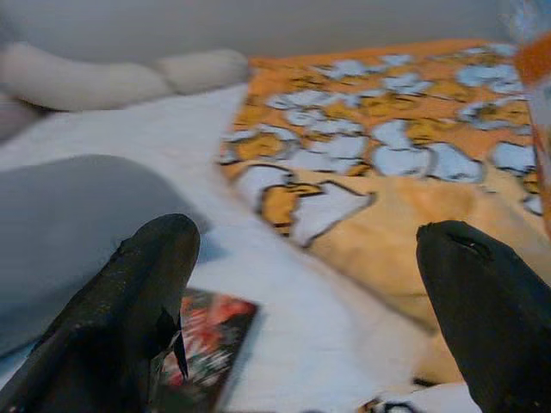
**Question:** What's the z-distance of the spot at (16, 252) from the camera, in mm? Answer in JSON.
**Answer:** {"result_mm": 331}

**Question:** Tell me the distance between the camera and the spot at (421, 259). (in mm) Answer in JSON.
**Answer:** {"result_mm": 100}

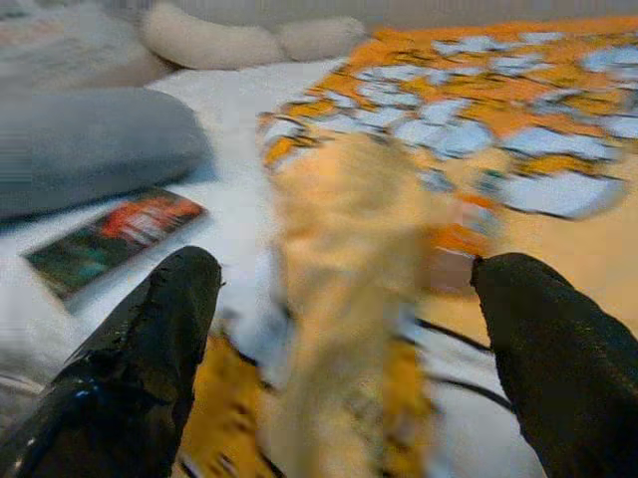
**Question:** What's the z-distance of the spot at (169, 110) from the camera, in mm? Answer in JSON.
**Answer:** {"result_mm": 606}

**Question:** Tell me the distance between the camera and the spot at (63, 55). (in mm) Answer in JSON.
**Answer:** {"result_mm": 1078}

